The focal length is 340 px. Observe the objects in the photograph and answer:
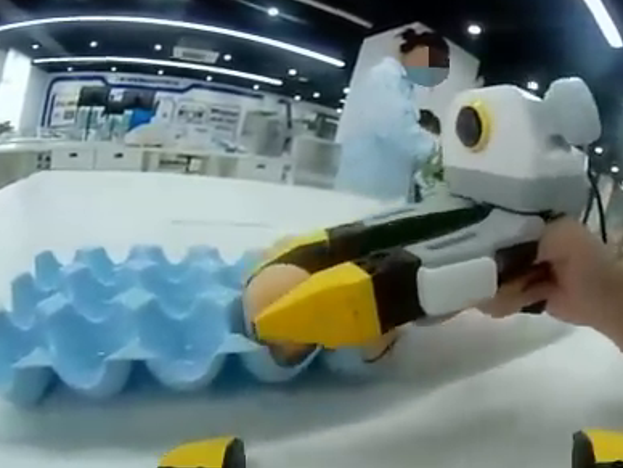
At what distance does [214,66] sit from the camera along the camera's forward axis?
5431mm

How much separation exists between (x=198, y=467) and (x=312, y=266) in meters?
0.12

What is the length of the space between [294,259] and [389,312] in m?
0.07

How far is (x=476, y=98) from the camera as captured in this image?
0.514 feet

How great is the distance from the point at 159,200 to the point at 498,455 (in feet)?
2.10

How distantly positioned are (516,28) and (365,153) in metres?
3.00

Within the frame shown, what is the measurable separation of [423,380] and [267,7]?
4911 mm

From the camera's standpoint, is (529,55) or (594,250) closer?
(594,250)

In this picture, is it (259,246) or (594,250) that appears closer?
(594,250)

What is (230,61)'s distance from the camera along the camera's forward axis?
5375mm

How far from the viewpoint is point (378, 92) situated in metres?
1.27

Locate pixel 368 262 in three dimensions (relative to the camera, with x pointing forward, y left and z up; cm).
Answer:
(13.4, -2.3, -1.2)

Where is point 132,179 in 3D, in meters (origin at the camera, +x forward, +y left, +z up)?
(0.819, 0.489, 0.157)

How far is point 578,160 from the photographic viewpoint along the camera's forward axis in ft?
0.46

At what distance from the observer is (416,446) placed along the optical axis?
0.13 meters

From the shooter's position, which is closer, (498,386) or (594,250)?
(594,250)

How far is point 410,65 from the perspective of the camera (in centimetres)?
128.2

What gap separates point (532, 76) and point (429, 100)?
145.7 centimetres

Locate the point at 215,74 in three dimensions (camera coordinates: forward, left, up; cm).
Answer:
(549.5, 185.3, 283.1)

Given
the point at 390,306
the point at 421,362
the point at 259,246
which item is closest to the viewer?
the point at 390,306

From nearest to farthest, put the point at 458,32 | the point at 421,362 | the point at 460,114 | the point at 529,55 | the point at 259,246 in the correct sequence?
1. the point at 460,114
2. the point at 421,362
3. the point at 259,246
4. the point at 529,55
5. the point at 458,32

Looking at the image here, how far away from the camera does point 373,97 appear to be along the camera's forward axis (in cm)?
128.4

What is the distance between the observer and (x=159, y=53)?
5315 mm
